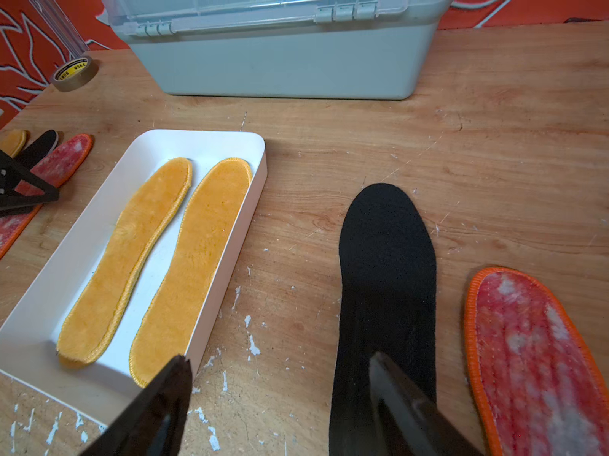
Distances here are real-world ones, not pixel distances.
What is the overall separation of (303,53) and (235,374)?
32.7 centimetres

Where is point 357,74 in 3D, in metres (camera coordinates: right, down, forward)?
(0.063, -0.174, 0.316)

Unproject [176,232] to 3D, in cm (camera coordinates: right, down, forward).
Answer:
(-14.7, 0.5, 27.8)

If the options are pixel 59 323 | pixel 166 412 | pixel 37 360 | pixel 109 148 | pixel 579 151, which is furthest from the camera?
pixel 109 148

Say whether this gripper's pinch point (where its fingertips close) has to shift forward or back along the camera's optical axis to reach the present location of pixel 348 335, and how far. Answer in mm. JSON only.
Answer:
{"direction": "forward", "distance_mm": 115}

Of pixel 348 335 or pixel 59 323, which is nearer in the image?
pixel 348 335

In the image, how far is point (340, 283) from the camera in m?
0.237

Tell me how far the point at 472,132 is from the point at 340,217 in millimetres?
179

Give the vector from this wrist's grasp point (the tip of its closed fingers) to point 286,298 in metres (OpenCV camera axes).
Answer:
(-0.009, 0.011, 0.139)

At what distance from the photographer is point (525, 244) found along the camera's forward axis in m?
0.238

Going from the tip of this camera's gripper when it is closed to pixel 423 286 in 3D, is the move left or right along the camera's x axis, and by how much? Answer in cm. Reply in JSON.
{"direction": "right", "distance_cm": 10.6}

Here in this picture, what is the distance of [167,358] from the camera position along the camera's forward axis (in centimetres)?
21.0

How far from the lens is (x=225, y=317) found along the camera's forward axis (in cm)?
23.0

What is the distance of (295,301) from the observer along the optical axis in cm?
23.2

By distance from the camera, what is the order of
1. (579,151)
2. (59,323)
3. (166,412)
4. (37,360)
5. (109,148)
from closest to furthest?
(166,412)
(37,360)
(59,323)
(579,151)
(109,148)

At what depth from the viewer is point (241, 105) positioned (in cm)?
38.5

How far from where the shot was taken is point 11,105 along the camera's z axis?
51.4 cm

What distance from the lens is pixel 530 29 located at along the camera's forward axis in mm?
384

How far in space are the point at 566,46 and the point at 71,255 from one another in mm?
635

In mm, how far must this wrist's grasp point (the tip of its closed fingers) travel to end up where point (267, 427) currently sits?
130

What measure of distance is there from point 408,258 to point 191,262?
0.674 feet

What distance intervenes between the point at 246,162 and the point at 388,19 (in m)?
0.199

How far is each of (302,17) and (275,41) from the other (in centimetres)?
4.8

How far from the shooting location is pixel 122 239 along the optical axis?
0.880 ft

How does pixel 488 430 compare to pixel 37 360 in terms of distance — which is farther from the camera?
pixel 37 360

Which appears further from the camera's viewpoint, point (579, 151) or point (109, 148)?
point (109, 148)

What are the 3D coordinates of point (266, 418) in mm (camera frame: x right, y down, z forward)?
(-30, 133, 192)
